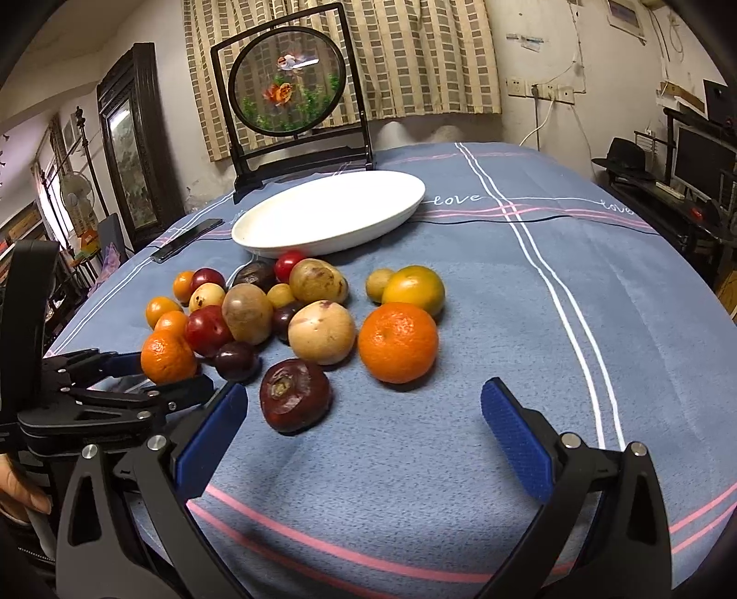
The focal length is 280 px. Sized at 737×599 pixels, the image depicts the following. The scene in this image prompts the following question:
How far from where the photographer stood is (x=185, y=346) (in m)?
0.172

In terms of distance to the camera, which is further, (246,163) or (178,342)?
(246,163)

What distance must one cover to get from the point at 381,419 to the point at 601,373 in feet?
0.421

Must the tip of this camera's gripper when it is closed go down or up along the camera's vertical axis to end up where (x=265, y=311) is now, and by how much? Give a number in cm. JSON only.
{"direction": "up", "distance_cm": 2.9}

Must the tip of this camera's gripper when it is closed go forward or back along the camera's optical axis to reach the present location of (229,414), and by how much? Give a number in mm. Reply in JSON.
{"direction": "back", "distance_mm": 39}

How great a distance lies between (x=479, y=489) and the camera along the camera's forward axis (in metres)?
0.091

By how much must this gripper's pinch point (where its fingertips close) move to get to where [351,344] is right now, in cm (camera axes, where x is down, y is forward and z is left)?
(-1.0, 3.8, 0.9)

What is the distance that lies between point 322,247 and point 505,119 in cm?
119.7

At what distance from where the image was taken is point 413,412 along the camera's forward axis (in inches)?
5.30

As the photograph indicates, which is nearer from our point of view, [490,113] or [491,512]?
[491,512]

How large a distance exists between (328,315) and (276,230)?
0.253 m

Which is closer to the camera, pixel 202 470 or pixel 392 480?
pixel 202 470

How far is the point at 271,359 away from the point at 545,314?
0.187m

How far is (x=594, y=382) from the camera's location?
0.370 ft

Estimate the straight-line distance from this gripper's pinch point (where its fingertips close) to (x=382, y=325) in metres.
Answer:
0.030

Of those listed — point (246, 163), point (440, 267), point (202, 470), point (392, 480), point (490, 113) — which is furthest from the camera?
point (490, 113)

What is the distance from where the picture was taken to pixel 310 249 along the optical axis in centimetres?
25.9

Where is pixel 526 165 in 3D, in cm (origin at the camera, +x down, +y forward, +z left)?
(-26.1, 43.6, -31.2)

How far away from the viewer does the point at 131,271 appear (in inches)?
15.93

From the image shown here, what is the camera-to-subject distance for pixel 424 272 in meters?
0.176

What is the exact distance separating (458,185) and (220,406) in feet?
1.372

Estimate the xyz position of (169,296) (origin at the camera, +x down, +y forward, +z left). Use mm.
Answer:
(-6, 295, 245)

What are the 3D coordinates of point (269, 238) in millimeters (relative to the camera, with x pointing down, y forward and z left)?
(-82, 351, 125)

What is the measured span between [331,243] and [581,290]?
0.714 feet

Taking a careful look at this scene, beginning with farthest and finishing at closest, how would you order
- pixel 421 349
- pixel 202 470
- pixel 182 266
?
pixel 182 266 → pixel 421 349 → pixel 202 470

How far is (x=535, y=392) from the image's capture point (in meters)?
0.123

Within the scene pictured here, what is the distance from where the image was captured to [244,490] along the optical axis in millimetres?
104
